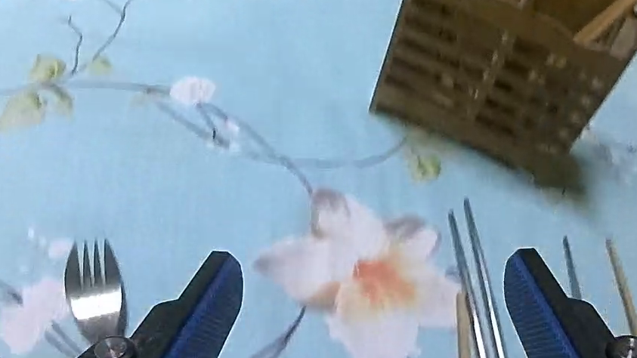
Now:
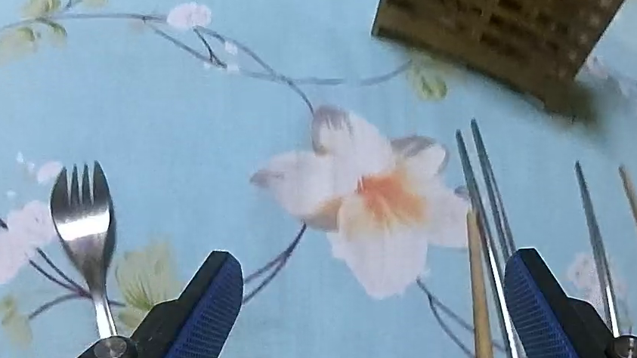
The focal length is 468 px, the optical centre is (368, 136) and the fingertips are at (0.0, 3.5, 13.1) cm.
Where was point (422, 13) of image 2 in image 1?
[419, 92]
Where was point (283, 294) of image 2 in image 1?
out of view
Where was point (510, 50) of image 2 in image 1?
[503, 127]
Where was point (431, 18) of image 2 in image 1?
[427, 96]
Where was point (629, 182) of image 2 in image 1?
[615, 254]
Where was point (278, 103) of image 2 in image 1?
[279, 185]
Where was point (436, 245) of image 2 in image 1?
[426, 326]
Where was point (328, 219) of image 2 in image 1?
[326, 302]
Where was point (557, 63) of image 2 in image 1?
[548, 140]
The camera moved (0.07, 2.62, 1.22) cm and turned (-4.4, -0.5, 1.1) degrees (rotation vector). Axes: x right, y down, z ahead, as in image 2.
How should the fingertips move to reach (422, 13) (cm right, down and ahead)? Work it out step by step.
Match in image 1: (419, 92)
Lens distortion: too large to triangulate
Depth by eye ~ 29.9 cm
Right of the camera ~ 3.6 cm
Down from the camera ~ -8.1 cm
Offset = (right, down, depth) - fingertips = (3.6, -8.1, 29.9) - (0.0, 3.5, 13.1) = (3.6, -11.6, 16.8) cm
Is that point where the fingertips would close? no
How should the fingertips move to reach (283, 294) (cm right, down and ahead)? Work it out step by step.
Match in image 1: out of view, so can't triangulate
Depth by eye ~ 18.1 cm
Right of the camera ~ -3.5 cm
Down from the camera ~ 6.4 cm
Offset = (right, down, depth) - fingertips = (-3.5, 6.4, 18.1) - (0.0, 3.5, 13.1) = (-3.5, 2.9, 5.0) cm
Is that point where the fingertips would close? no
